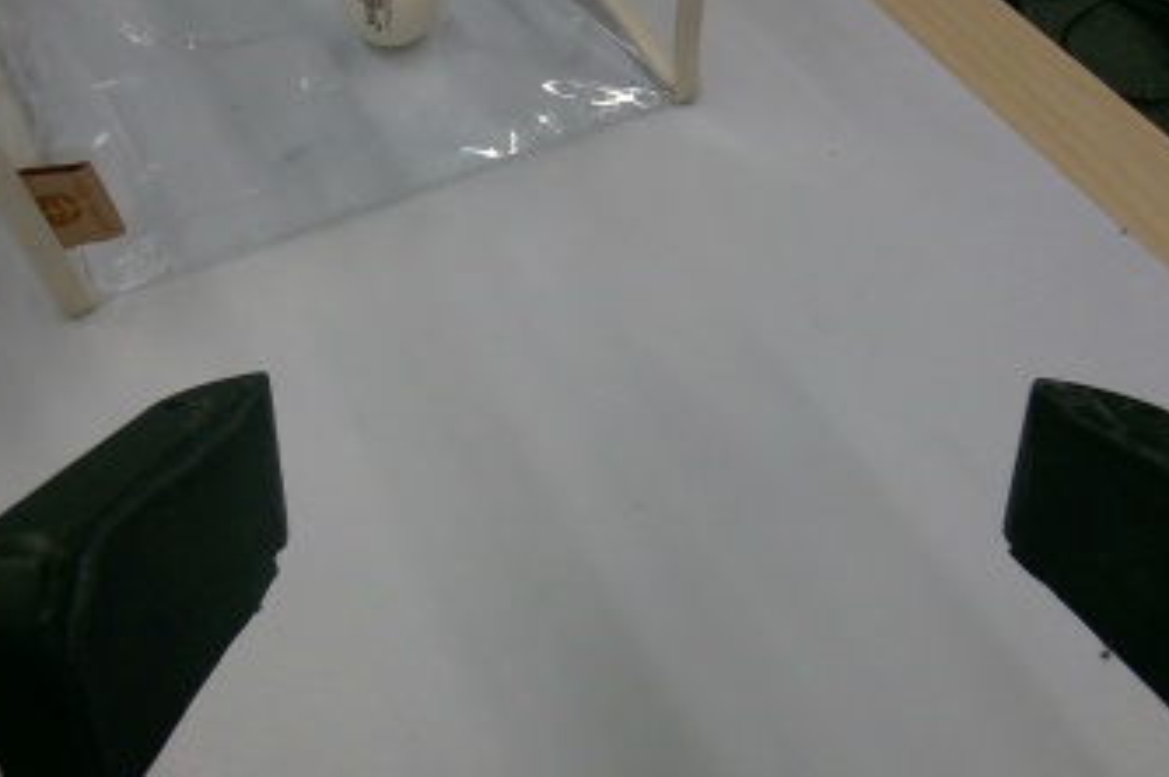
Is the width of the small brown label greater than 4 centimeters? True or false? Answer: False.
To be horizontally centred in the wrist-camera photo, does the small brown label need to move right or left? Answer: Right.
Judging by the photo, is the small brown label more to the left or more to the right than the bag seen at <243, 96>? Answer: Left.
